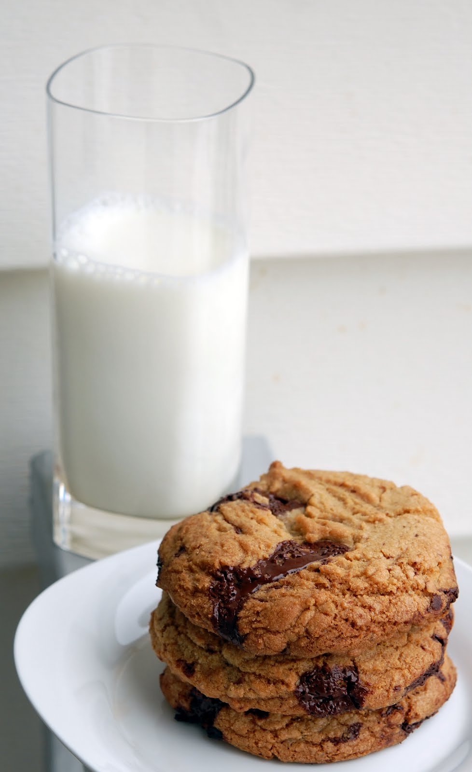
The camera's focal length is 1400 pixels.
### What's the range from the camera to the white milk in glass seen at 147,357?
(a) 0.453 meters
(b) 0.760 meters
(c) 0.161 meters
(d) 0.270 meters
(a) 0.453 meters

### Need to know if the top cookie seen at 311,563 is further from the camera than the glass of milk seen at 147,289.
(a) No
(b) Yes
(a) No

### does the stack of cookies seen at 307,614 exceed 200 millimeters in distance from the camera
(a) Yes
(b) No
(a) Yes

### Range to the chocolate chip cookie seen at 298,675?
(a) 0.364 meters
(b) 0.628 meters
(a) 0.364 meters

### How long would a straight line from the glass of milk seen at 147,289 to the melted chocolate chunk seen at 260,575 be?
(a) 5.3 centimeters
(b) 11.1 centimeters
(b) 11.1 centimeters

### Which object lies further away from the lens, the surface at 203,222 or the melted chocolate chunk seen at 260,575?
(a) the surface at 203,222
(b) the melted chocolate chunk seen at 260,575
(a) the surface at 203,222

